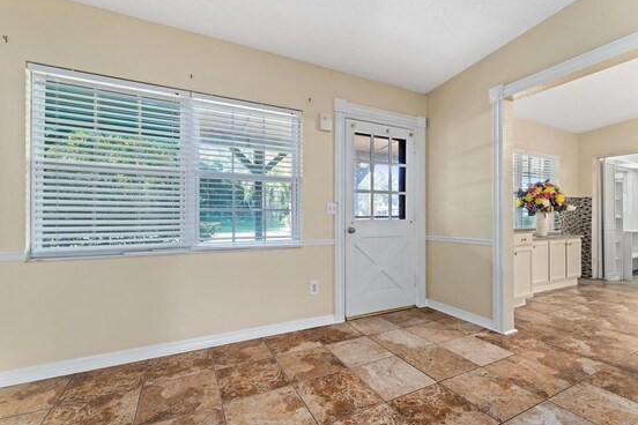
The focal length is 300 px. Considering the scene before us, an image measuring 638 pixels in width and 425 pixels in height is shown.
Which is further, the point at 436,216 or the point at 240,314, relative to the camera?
the point at 436,216

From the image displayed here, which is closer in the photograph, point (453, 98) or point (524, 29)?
point (524, 29)

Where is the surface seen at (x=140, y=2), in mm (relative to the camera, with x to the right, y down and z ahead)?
(-1280, -1514, 2261)

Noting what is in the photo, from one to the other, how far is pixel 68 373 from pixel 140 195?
4.34 feet

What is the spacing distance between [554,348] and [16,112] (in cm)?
436

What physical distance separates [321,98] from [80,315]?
8.83ft

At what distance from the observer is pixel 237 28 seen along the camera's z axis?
2527 mm

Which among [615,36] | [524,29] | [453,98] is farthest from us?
[453,98]

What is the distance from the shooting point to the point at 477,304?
2.99m

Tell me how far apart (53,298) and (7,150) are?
1024 mm

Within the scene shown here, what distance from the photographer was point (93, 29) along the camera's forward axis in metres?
2.29

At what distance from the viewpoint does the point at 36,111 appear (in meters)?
2.17

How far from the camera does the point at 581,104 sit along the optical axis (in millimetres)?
4092

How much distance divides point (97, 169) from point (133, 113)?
498 mm

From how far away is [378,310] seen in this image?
3.36 metres

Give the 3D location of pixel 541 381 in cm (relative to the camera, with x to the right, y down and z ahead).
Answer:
(148, 112, 191)

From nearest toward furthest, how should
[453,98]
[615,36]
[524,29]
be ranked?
[615,36], [524,29], [453,98]

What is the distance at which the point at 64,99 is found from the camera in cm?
222

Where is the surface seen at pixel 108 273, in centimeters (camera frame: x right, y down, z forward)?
(-155, 45, 230)

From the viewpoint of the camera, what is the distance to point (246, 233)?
108 inches

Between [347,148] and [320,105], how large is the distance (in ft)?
1.67

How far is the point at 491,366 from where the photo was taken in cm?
212
